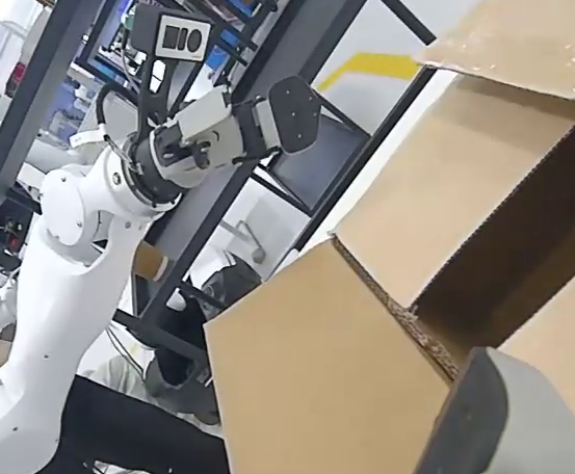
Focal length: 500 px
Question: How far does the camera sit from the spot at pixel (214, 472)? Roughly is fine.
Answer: 97 cm

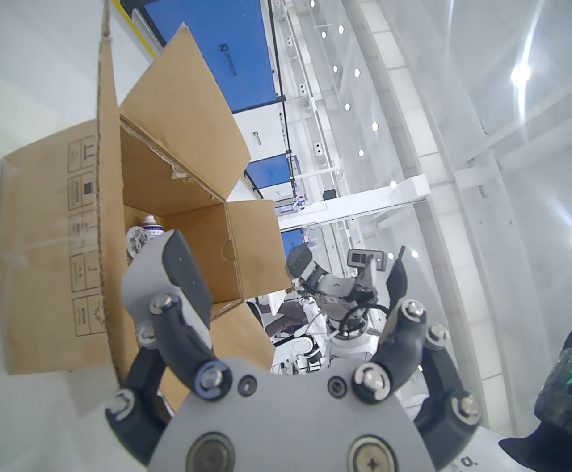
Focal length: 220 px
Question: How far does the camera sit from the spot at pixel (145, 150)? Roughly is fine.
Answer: 25 cm

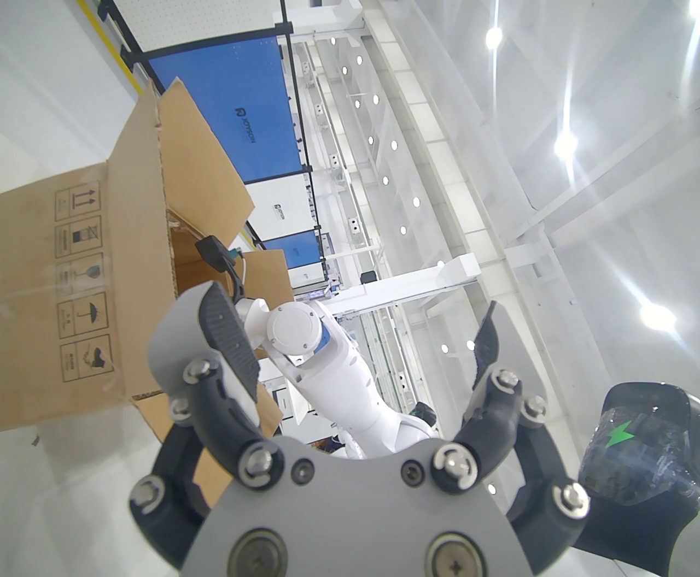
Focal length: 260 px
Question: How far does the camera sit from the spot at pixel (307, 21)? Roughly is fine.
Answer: 502 cm

